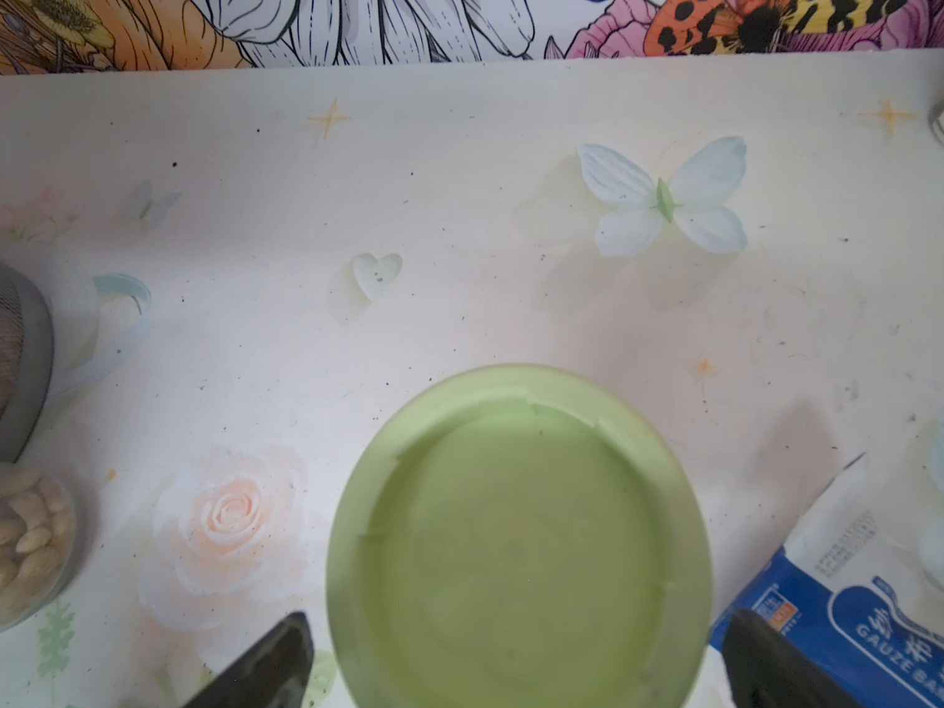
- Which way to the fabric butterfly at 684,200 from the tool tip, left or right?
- right
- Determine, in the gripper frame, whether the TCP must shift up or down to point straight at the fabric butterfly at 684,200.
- up
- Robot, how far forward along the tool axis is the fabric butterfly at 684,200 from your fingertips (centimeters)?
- 22 cm
